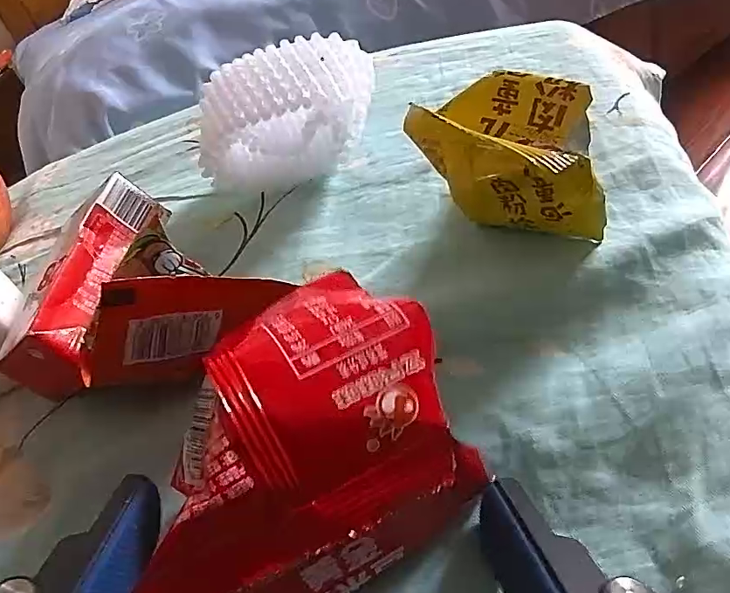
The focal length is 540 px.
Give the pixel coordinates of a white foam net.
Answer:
(288, 110)

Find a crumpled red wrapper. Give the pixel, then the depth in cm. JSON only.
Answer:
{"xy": [323, 442], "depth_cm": 9.6}

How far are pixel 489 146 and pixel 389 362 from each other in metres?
0.075

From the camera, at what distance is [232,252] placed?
0.726 feet

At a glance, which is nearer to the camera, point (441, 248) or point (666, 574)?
point (666, 574)

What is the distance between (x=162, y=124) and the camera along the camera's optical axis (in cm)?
36.2

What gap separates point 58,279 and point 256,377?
0.371ft

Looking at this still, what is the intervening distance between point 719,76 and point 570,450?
4.486ft

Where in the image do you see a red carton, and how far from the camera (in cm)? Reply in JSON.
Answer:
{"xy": [122, 320], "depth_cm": 13.0}

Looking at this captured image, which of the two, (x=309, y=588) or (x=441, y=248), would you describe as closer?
(x=309, y=588)

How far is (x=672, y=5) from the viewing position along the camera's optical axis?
829 mm

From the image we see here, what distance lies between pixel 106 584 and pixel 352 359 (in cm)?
6.3

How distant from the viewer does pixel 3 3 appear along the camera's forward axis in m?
1.659

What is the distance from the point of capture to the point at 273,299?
0.153 m

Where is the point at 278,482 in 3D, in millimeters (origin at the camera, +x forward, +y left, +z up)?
(94, 16, -34)

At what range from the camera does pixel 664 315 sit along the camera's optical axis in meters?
0.135

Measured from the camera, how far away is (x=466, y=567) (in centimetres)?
10.9

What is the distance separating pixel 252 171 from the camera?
8.83 inches

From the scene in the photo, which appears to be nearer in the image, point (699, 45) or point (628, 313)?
point (628, 313)

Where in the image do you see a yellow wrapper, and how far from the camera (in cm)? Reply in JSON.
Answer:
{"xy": [524, 162], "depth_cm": 13.8}

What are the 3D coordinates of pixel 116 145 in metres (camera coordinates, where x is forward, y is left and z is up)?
(0.370, 0.187, 0.119)
